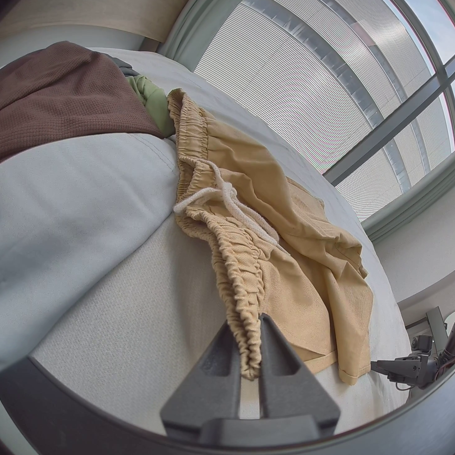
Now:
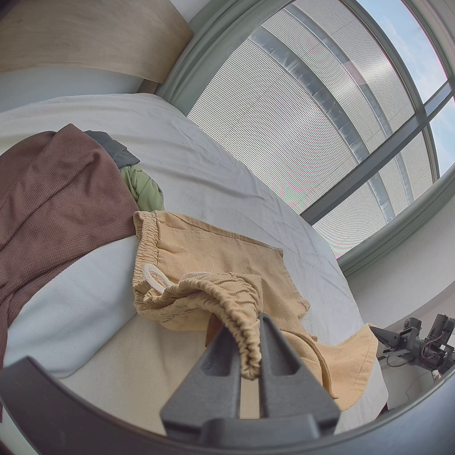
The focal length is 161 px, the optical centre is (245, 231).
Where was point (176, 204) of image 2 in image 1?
hidden
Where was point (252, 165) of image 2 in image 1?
[268, 121]
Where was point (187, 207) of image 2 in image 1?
hidden
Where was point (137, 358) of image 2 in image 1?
[133, 341]
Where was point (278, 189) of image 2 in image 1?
[297, 146]
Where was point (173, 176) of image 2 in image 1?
hidden
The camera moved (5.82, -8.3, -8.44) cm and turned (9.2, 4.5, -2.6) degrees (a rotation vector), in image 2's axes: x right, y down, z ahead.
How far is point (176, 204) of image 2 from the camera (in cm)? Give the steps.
In image 1: hidden, so can't triangulate
Estimated depth ≈ 35.2 cm
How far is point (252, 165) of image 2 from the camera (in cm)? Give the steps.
In image 1: (268, 121)
Lens distortion: too large to triangulate
Estimated depth ≈ 116.2 cm
